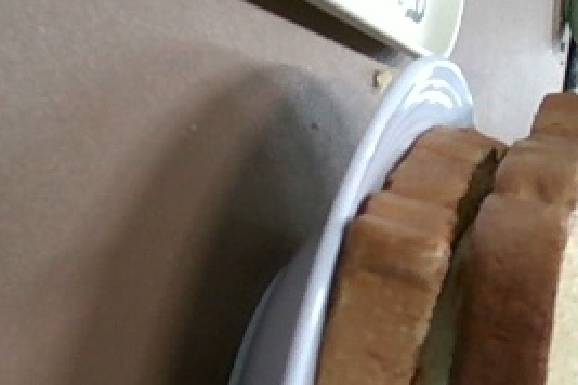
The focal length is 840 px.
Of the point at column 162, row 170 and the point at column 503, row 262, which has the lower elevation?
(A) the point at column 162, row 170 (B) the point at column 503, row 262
(A) the point at column 162, row 170
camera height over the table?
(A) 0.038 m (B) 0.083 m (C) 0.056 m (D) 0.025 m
(B) 0.083 m
